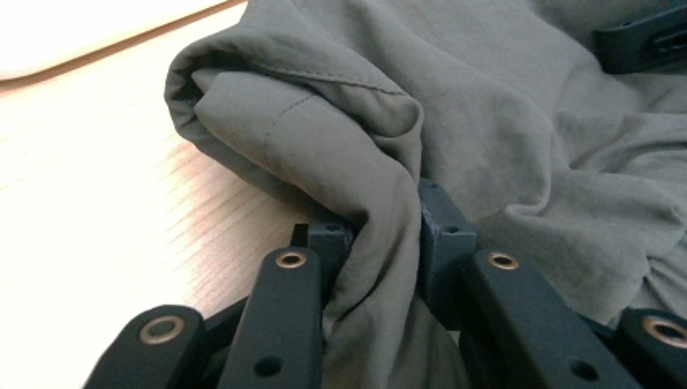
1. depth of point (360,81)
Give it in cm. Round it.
roughly 9 cm
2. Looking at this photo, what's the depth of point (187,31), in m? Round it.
roughly 0.16 m
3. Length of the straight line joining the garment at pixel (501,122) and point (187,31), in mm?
roughly 137 mm
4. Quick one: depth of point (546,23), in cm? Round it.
roughly 16 cm
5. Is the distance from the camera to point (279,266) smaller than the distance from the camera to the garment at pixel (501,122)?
yes
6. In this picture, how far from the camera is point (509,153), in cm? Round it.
roughly 11 cm
